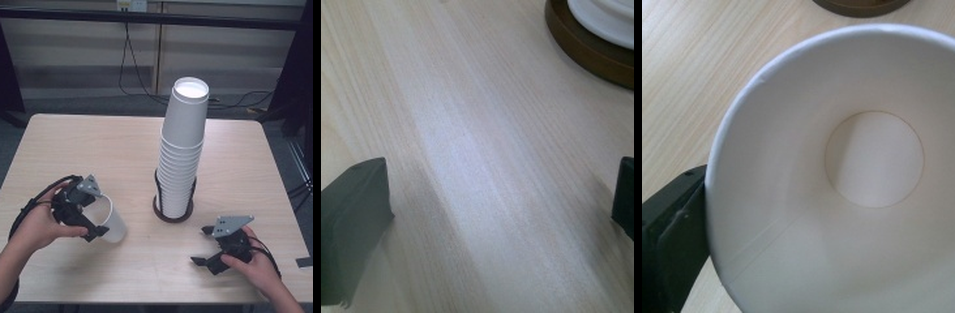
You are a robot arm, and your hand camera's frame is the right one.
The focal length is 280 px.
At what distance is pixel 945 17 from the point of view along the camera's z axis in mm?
205

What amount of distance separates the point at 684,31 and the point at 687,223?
0.672 ft

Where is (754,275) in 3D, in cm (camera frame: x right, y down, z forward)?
(-1.2, 3.5, 8.3)

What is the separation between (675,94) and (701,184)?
0.530 feet

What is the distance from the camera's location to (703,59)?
22.1cm

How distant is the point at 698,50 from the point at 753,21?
0.048m

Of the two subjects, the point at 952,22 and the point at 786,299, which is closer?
the point at 786,299

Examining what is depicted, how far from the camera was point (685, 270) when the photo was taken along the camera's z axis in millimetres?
70

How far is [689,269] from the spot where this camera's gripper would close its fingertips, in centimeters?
6.5

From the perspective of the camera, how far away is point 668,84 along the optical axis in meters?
0.219

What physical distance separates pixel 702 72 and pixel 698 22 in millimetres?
44

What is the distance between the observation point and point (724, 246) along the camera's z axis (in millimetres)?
81

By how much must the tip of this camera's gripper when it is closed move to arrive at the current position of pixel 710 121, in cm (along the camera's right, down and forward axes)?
(-8.2, -3.2, 9.6)

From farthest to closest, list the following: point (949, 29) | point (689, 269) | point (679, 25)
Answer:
point (679, 25), point (949, 29), point (689, 269)

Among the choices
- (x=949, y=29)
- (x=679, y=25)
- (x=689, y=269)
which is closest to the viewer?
(x=689, y=269)

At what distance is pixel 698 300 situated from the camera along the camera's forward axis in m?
0.181

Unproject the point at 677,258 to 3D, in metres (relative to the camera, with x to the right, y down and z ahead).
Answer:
(-0.027, 0.023, 0.067)

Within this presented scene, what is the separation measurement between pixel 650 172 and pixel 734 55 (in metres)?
0.104

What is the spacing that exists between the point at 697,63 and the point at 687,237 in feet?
0.596

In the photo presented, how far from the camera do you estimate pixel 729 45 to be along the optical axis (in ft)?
0.726

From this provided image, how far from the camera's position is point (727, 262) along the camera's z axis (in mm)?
80

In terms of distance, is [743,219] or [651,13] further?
[651,13]

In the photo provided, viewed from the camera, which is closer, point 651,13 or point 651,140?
point 651,140

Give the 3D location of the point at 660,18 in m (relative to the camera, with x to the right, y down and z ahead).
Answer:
(-0.109, -0.110, 0.235)

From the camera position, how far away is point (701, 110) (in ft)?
0.693

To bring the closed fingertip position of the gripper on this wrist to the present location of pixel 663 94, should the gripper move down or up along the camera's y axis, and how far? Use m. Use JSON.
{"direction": "up", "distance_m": 0.053}

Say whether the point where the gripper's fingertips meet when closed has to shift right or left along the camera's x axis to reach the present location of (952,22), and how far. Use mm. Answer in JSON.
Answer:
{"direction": "right", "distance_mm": 97}
